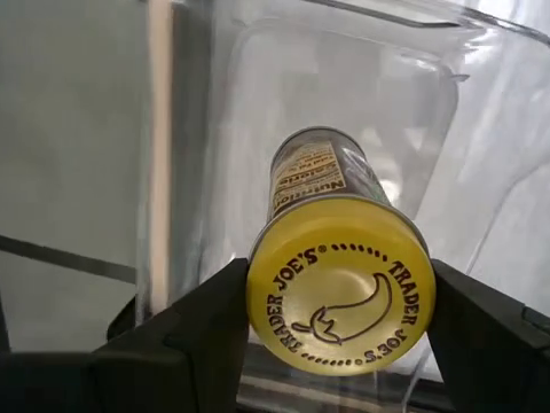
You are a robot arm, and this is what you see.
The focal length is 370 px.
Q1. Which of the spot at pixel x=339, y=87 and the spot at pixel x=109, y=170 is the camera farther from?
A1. The spot at pixel x=109, y=170 is further away.

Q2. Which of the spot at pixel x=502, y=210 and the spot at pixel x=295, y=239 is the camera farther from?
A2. The spot at pixel x=502, y=210 is further away.

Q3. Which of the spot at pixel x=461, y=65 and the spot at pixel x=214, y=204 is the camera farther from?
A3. The spot at pixel x=214, y=204 is further away.

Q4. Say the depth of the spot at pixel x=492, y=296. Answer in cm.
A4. The spot at pixel x=492, y=296 sits about 7.6 cm away.

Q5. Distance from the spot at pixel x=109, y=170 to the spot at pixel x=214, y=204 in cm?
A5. approx 9.1 cm

